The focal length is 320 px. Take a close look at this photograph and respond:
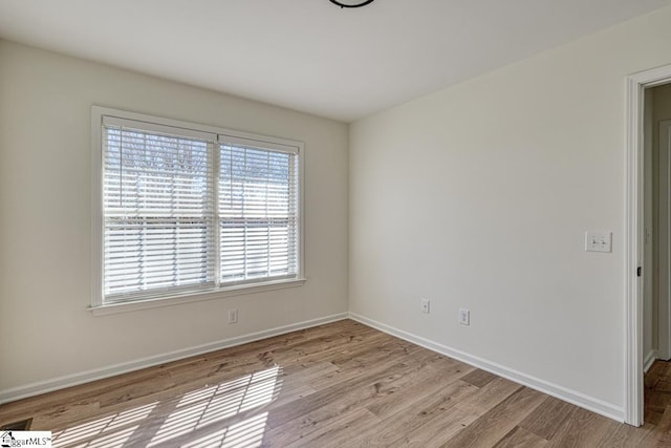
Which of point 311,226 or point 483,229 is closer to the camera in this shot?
point 483,229

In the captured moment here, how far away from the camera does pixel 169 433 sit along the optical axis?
1.90 meters

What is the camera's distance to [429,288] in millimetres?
3164

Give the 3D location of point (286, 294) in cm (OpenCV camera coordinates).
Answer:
(-54, 77, 357)

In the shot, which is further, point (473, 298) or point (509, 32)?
point (473, 298)

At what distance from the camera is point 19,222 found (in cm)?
223

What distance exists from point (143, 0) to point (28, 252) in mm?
1860

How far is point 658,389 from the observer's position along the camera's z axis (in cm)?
233

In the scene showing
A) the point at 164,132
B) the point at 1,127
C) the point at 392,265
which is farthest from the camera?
the point at 392,265

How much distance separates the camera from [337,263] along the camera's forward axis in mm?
4008

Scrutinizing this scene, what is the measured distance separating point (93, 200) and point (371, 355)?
2643mm

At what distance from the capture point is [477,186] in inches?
109

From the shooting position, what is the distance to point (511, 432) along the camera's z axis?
1.91 m

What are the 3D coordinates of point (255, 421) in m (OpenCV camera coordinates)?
(-0.50, 1.23, 2.02)

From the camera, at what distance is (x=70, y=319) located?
2426 mm

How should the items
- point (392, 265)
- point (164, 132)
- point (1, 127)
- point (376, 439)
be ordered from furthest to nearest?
1. point (392, 265)
2. point (164, 132)
3. point (1, 127)
4. point (376, 439)

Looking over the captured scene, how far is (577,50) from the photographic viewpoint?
219 cm

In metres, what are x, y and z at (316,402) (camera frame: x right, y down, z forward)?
(-0.13, 1.22, 2.22)

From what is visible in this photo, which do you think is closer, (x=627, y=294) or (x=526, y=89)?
(x=627, y=294)

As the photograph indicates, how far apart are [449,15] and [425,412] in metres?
2.48

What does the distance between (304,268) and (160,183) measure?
1697 millimetres

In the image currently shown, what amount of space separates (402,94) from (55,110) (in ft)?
9.34

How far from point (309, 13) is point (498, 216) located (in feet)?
6.61
